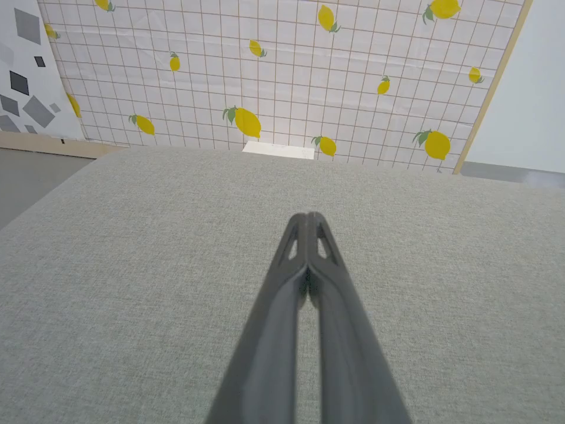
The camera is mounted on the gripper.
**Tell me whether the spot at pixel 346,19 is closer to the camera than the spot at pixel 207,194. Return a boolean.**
False

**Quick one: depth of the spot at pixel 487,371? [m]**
0.176 meters

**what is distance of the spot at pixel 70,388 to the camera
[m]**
0.169 meters

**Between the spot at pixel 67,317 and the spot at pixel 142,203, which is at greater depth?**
The spot at pixel 142,203

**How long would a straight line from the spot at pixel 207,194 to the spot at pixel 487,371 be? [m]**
0.289 meters

